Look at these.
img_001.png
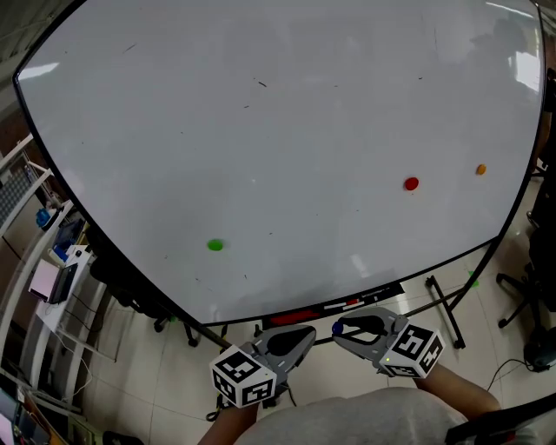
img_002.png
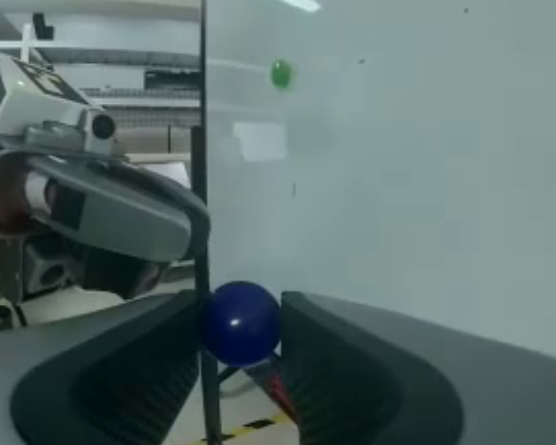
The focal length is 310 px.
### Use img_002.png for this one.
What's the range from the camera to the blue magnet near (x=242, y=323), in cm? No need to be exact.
around 11 cm

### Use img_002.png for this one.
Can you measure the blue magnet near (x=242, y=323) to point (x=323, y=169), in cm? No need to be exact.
around 22 cm

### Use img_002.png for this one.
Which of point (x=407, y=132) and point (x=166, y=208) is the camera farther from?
point (x=407, y=132)

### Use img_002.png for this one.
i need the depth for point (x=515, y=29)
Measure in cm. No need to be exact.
around 14 cm

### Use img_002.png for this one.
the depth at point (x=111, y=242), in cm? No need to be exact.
around 14 cm

